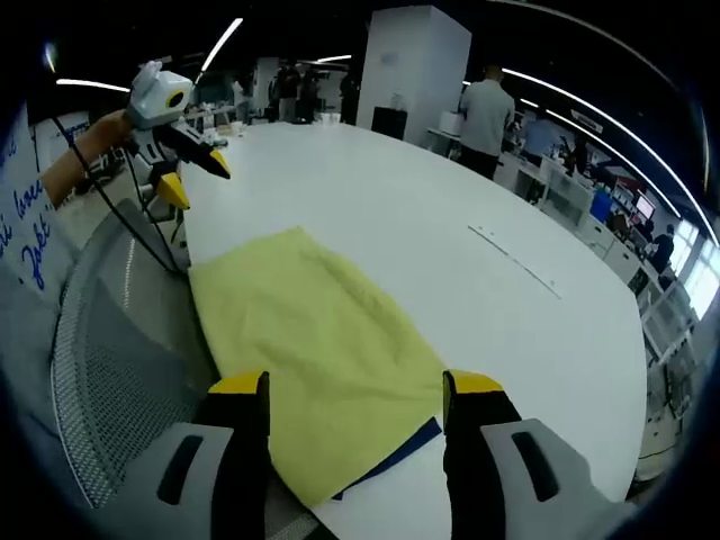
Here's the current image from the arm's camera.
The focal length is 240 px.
Is point [300, 303] nearer than 20 centimetres to the camera or not? Answer yes or no. no
How far is point [279, 360] from where the picture was taken, in cm? Roughly is fine. Reply in plain English. Maybe 23 centimetres.
please estimate depth for the template located at [396, 455]
(Unit: cm) Roughly is fine. Reply in plain English. Depth: 17 centimetres.
How do point [358, 216] and the table located at [528, 326] compare, which is closer to the camera? Reply in plain English. the table located at [528, 326]
From where this photo was taken, how far away is point [399, 259], in cm? Roughly is fine. Reply in plain English. About 40 centimetres.
